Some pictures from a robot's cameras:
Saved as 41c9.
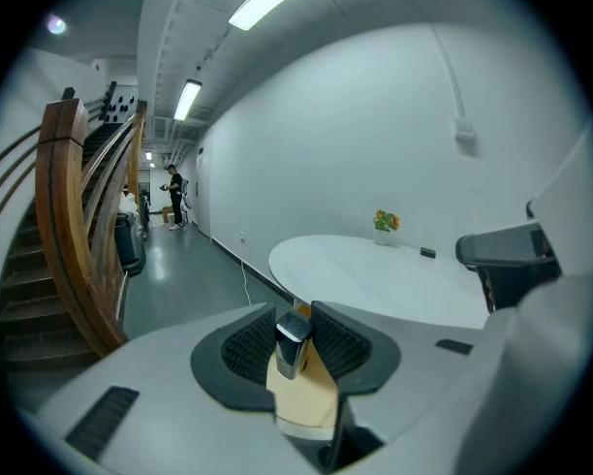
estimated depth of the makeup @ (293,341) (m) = 0.08
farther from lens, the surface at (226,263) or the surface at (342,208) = surface at (226,263)
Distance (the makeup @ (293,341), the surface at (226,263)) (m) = 1.99
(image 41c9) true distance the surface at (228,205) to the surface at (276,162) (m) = 1.02
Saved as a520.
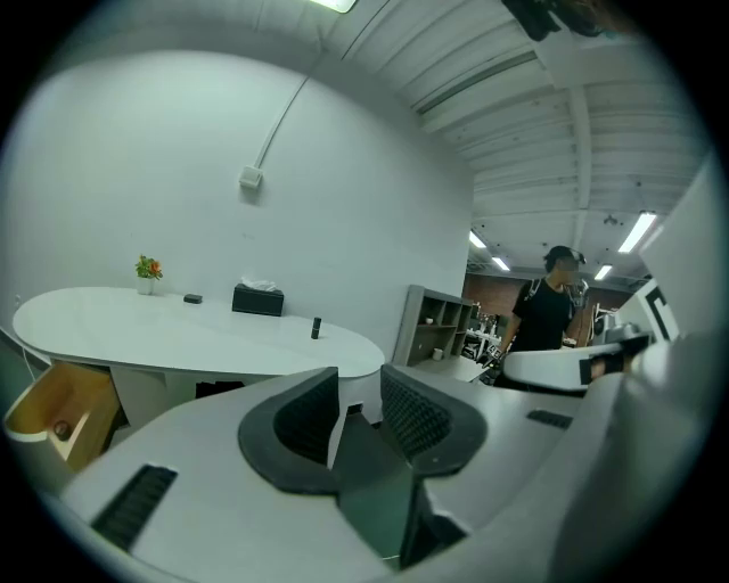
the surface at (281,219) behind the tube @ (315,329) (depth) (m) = 0.19
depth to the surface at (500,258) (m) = 3.82
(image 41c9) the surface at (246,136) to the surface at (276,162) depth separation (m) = 0.24
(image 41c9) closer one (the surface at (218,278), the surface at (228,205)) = surface at (218,278)
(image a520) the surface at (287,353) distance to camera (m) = 0.42
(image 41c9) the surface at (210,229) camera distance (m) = 2.39
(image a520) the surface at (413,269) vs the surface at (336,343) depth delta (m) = 0.68
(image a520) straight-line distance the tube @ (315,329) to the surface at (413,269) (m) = 0.92
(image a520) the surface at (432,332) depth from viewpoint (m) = 1.45
